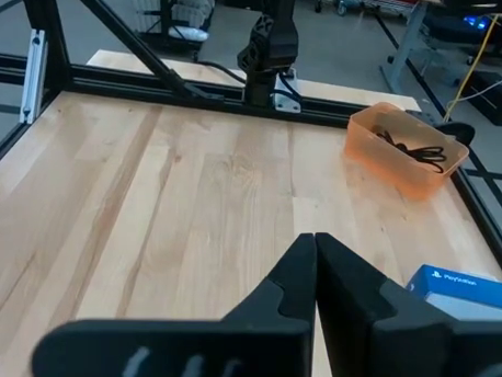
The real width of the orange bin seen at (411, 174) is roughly 7 inches.
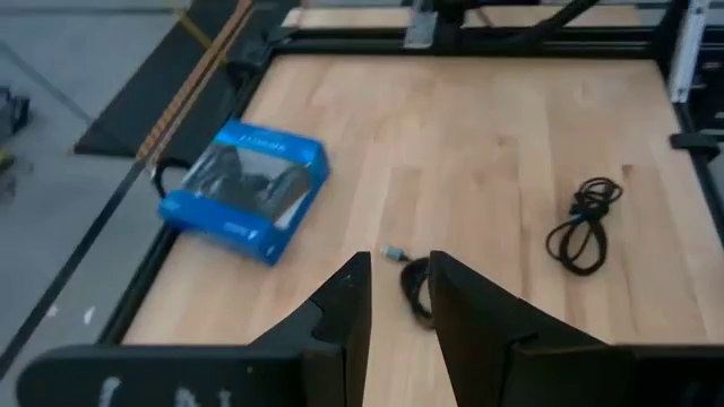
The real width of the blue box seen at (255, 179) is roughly 7 inches.
